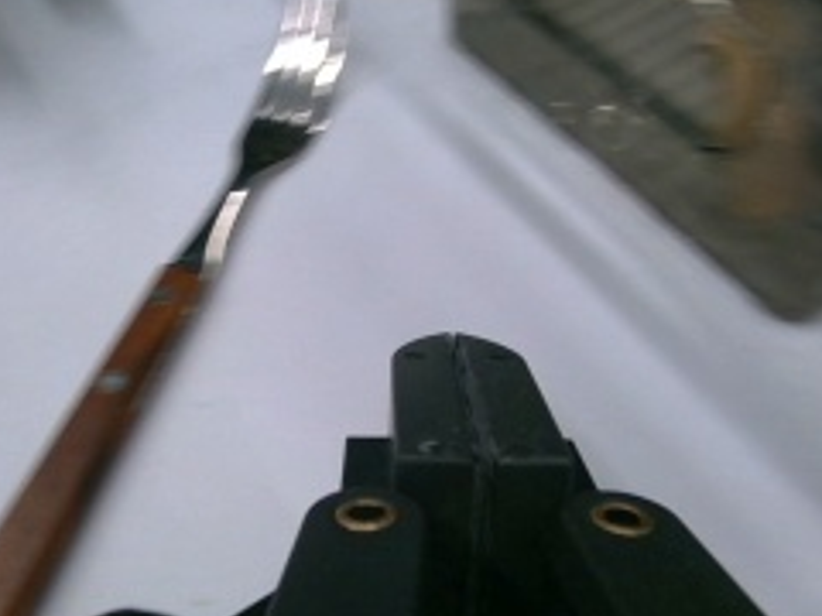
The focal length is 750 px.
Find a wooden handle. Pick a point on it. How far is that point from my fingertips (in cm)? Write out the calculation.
Where the fingertips would meet: at (434, 382), depth ≈ 11.2 cm
Wooden handle: at (11, 573), depth ≈ 15.9 cm
Ahead = object depth - fingertip depth = 15.9 - 11.2 = 4.7 cm
Right of the fingertips ≈ -8.7 cm
Down from the fingertips ≈ 4.4 cm
Total distance = √(ahead² + right² + down²) = √(4.7² + (-8.7)² + 4.4²) = 10.8 cm
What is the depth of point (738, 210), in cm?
17.8
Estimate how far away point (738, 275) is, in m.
0.190
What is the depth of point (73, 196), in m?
0.230
